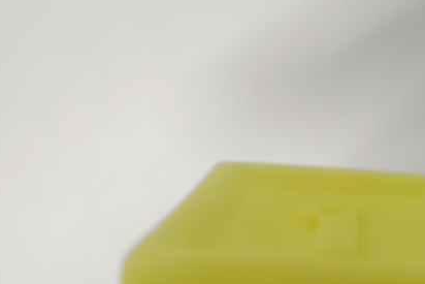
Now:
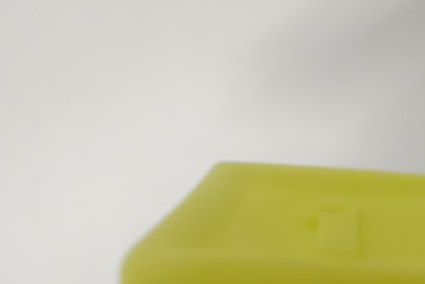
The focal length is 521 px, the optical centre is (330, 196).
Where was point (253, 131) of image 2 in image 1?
[229, 156]
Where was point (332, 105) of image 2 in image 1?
[330, 123]
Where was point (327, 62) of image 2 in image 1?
[323, 68]
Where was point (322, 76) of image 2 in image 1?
[316, 87]
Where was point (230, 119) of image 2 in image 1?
[200, 140]
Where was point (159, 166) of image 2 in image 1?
[111, 200]
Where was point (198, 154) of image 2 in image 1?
[160, 184]
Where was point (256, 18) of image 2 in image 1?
[231, 12]
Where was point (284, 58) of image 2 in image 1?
[267, 63]
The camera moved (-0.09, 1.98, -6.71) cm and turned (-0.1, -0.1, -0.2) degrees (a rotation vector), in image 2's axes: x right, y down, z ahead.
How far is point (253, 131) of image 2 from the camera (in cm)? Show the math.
Match in image 1: (229, 156)
Lens distortion: small
Without the rotation = (229, 156) rotated by (0.1, 0.1, 0.2) degrees = (230, 155)
Parallax in y = 155 − 131 = 24 px
Pixels from centre = 155 − 196 = -41 px
Depth = (focal length × move down − pixels from centre × move ahead) / parallax = (521 × 1.98 − (-41) × (-6.71)) / 24 = (1031.58 − 275.11) / 24 = 756.47 / 24 = 31.5 cm
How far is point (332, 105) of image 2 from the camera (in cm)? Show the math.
Match in image 1: (330, 123)
Lens distortion: small
Without the rotation = (330, 123) rotated by (0.1, 0.1, 0.2) degrees = (331, 122)
Parallax in y = 122 − 105 = 17 px
Pixels from centre = 122 − 196 = -74 px
Depth = (focal length × move down − pixels from centre × move ahead) / parallax = (521 × 1.98 − (-74) × (-6.71)) / 17 = (1031.58 − 496.54) / 17 = 535.04 / 17 = 31.5 cm
